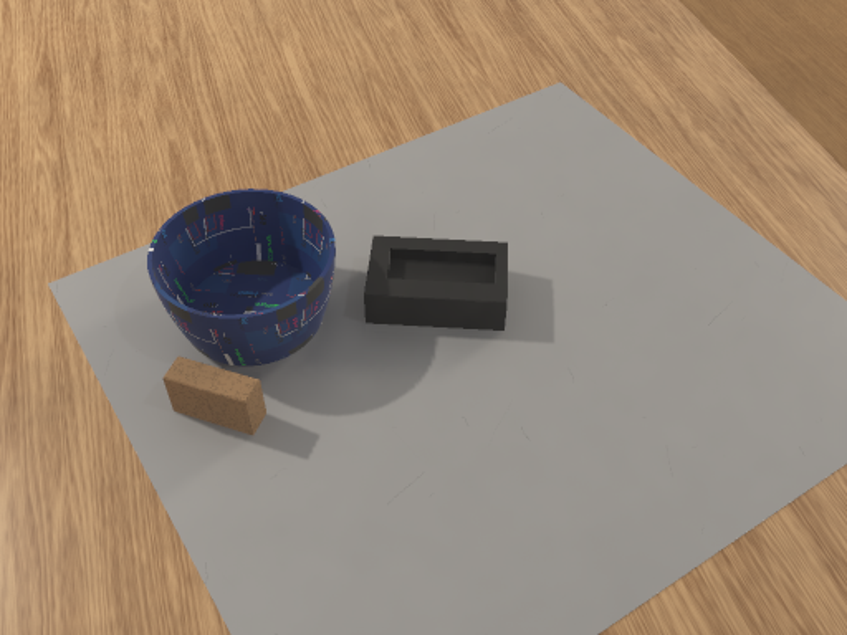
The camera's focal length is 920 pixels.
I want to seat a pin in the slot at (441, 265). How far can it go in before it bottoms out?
1.0 centimetres
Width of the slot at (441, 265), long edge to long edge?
2.8 centimetres
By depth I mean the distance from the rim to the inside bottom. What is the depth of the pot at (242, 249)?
5.4 centimetres
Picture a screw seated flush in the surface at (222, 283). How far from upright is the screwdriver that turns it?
0°
